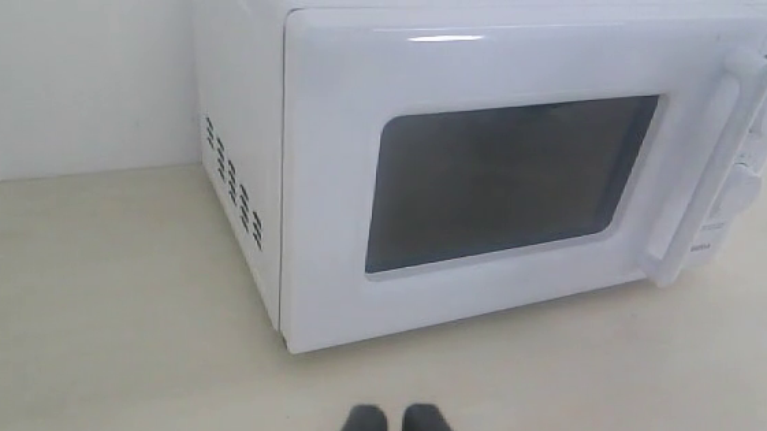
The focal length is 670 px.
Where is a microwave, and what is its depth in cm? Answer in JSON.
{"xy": [338, 205], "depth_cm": 42.5}
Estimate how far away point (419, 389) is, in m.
0.507
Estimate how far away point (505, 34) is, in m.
0.380
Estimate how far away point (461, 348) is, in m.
0.547
